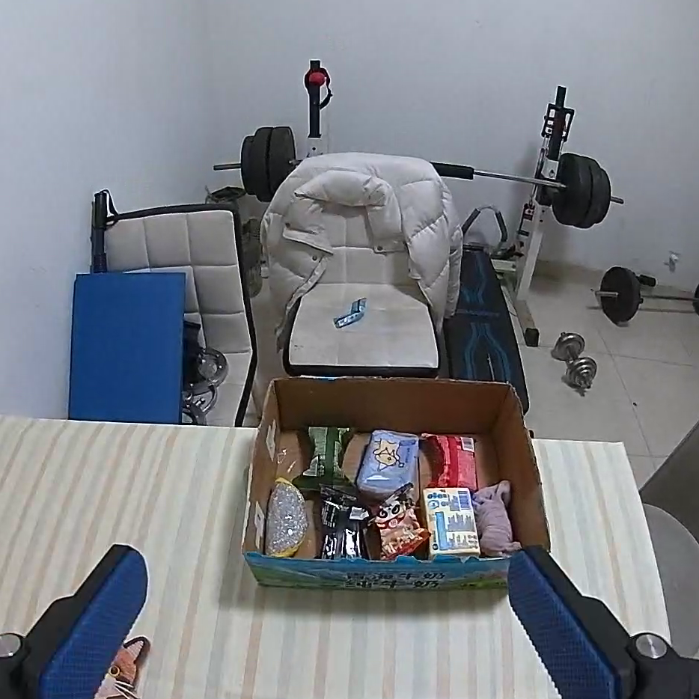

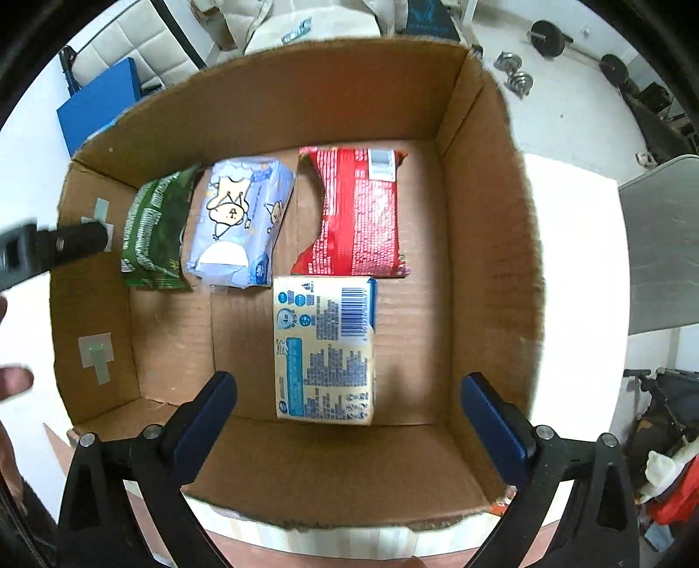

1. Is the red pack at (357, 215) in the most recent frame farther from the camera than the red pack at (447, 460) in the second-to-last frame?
No
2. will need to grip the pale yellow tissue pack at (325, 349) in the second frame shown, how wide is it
6.6 cm
